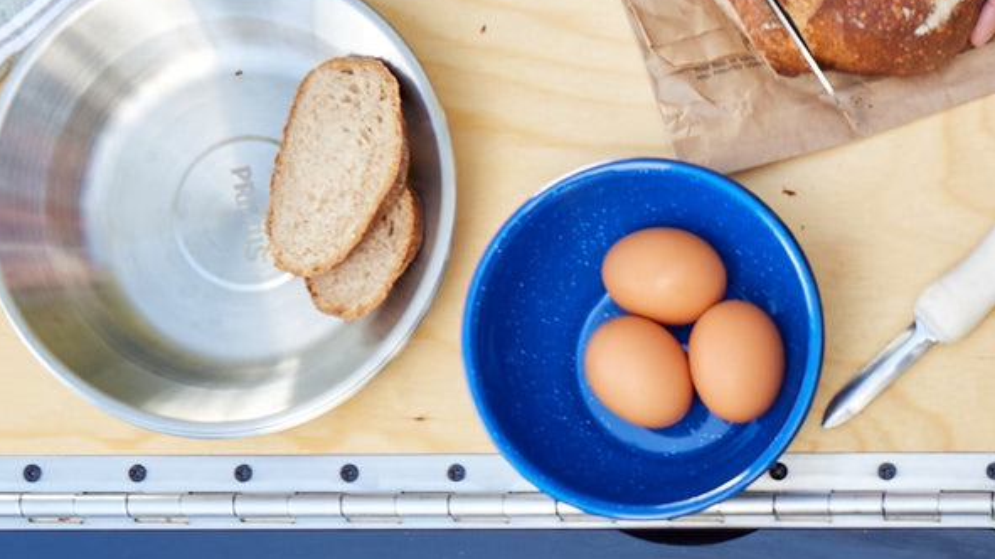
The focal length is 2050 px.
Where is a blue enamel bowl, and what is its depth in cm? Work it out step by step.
Location: (571, 305)
Endpoints: (586, 509), (674, 160)
Span in the image = √((674 - 586)² + (509 - 160)²) = 360 px
Physical span ≈ 15.7 cm
Distance from the camera = focal length × physical span / span in the image = 2050 × 15.7 / 360 = 89.4 cm
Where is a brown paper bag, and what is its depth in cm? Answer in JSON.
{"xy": [712, 49], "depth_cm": 90.0}
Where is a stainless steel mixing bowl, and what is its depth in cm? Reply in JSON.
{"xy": [189, 196], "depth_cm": 92.0}
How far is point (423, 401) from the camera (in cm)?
91.9
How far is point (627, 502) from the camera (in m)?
0.892
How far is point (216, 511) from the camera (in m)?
0.923
